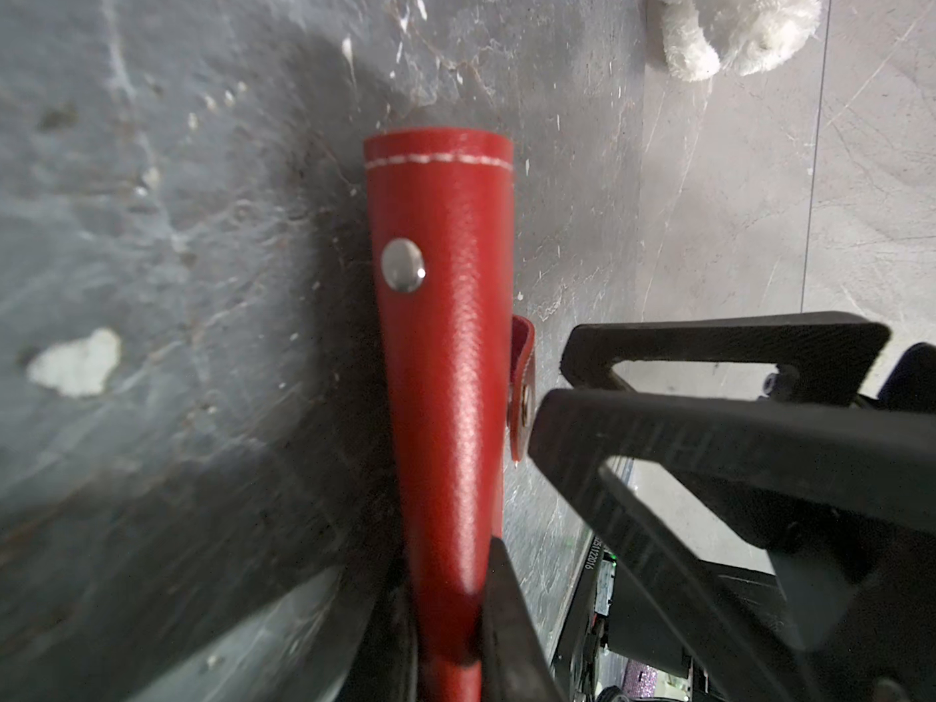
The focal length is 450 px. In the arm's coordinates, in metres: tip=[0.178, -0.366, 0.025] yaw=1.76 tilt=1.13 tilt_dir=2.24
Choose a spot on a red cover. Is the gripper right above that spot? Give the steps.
Red cover: pixel (458, 306)
Spot straight below the gripper: (384, 558)
Offset right in the image ≈ -0.024 m (measured parallel to the ground, though from here the point appears right of the landing spot)
Offset up in the image ≈ 0.055 m
Image right, in the arm's axes = (cos(yaw), sin(yaw)) = (cos(1.76), sin(1.76)) = (-0.188, 0.982)
Image up, in the arm's axes = (-sin(yaw), cos(yaw)) = (-0.982, -0.188)
Move = offset right · image right + offset up · image up = -0.024 · (-0.188, 0.982) + 0.055 · (-0.982, -0.188) = (-0.049, -0.034) m
Target = tip + move = (0.178, -0.366) + (-0.049, -0.034) = (0.129, -0.400) m
Distance to move = √((-0.049)² + (-0.034)²) = 0.060 m
Lined up (within 0.02 m)? 0.060 ≥ 0.02, so no
